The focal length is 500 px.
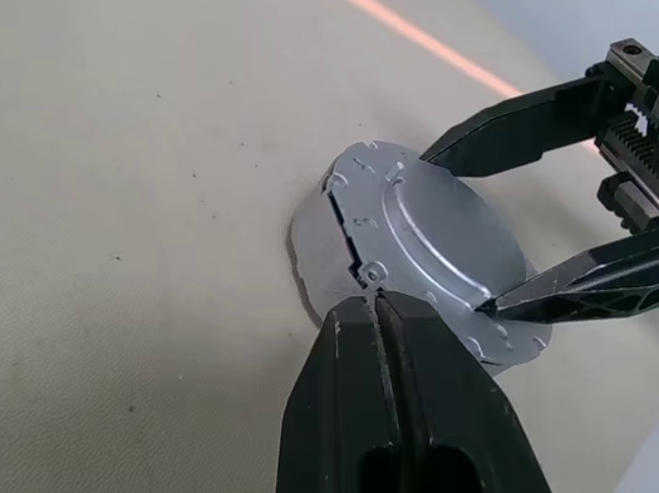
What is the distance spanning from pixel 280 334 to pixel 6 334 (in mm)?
73

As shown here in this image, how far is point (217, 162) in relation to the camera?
0.186 meters

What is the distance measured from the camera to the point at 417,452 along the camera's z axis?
61 millimetres

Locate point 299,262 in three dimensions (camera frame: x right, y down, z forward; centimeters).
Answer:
(-1.0, 0.5, 16.4)

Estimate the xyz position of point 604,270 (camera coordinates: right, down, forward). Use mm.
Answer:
(74, 7, 135)

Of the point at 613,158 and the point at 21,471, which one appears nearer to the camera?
the point at 21,471

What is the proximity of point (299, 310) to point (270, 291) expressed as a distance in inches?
0.45

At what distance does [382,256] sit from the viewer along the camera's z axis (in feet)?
0.490

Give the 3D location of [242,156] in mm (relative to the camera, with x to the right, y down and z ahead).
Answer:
(-34, -35, 195)

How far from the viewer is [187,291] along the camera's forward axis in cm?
14.7

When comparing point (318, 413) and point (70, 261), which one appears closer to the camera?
point (318, 413)

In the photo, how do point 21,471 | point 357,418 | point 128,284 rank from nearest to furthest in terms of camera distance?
1. point 357,418
2. point 21,471
3. point 128,284

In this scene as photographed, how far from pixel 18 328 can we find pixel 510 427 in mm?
111

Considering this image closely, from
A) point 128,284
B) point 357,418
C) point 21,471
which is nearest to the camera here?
point 357,418

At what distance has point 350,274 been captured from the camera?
14.6 centimetres

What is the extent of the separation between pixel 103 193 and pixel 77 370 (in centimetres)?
5.8

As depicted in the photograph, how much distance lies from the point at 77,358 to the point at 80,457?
0.024 meters

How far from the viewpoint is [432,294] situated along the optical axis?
0.487 feet

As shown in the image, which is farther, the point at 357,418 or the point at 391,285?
the point at 391,285

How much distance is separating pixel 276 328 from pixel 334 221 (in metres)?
0.038

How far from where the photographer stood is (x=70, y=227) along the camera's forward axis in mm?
139

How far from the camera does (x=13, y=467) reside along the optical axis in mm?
100

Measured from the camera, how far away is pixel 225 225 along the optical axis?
170mm
